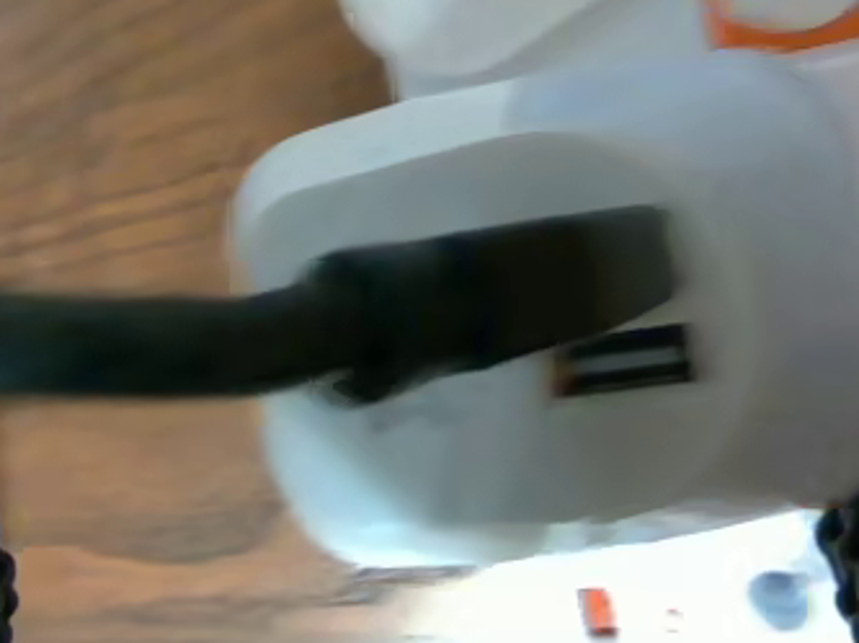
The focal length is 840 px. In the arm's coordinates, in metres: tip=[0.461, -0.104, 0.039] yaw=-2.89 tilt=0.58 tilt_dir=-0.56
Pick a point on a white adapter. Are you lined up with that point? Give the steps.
White adapter: pixel (473, 458)
Going straight down, the gripper lands at: (385, 533)
Gap right in the picture: about 0.012 m
Gap up in the picture: about 0.012 m
Picture right, in the arm's axes = (cos(yaw), sin(yaw)) = (cos(-2.89), sin(-2.89)) = (-0.969, -0.249)
Picture up, in the arm's axes = (-sin(yaw), cos(yaw)) = (0.249, -0.969)
Move = gap right * picture right + gap up * picture up = 0.012 * (-0.969, -0.249) + 0.012 * (0.249, -0.969) = (-0.009, -0.015) m
Goal = tip + move = (0.461, -0.104) + (-0.009, -0.015) = (0.452, -0.119) m
Distance to move = sqrt((-0.009)^2 + (-0.015)^2) = 0.017 m
Lined up (within 0.02 m)? 0.017 < 0.02, so yes
